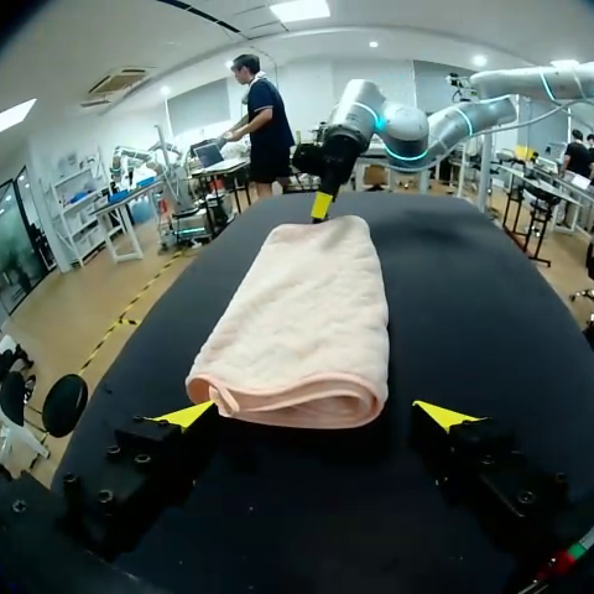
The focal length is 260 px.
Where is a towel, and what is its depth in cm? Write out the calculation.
Pixel: (301, 327)
Edge pixels: (218, 322), (387, 322)
Span in pixels = 387 - 218 = 169 px
True span: about 16.9 cm
Depth = focal length * true span / span in pixels = 260 * 16.9 / 169 = 26.0 cm
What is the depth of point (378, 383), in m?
0.183
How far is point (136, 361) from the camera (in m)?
0.274
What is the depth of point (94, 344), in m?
1.319
